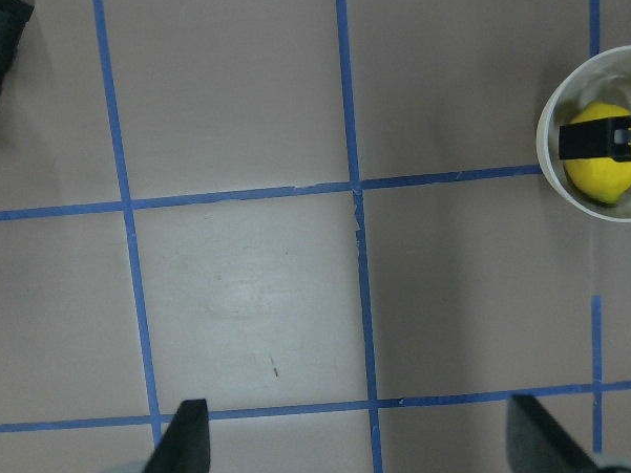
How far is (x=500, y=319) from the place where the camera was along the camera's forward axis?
51.1cm

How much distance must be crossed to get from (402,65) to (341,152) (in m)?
0.10

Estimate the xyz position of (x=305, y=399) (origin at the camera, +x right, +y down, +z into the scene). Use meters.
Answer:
(-0.011, 0.177, 0.531)

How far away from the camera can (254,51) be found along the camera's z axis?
1.576ft

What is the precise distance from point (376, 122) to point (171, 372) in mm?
344

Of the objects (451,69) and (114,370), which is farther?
(114,370)

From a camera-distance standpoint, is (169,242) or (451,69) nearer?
(451,69)

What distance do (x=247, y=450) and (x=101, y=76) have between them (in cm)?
42.6

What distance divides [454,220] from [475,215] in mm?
22

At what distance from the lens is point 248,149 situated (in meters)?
0.49

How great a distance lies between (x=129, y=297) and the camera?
20.48 inches

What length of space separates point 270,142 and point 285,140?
0.01m

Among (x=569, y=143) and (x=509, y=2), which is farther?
(x=509, y=2)

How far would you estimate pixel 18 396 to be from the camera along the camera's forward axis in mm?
541

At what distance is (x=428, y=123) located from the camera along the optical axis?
48.5 centimetres

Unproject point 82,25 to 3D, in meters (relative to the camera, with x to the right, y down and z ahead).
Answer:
(-0.232, -0.210, 0.482)

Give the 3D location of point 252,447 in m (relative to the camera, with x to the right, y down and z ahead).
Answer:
(-0.070, 0.234, 0.541)

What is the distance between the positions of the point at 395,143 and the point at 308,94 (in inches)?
3.92

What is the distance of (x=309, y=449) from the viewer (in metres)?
0.54

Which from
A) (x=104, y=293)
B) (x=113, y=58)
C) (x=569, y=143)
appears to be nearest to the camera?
(x=569, y=143)

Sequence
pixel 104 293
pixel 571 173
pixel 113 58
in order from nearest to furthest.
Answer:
pixel 571 173, pixel 113 58, pixel 104 293

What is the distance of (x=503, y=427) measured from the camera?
52.8 cm

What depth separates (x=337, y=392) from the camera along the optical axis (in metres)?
0.53
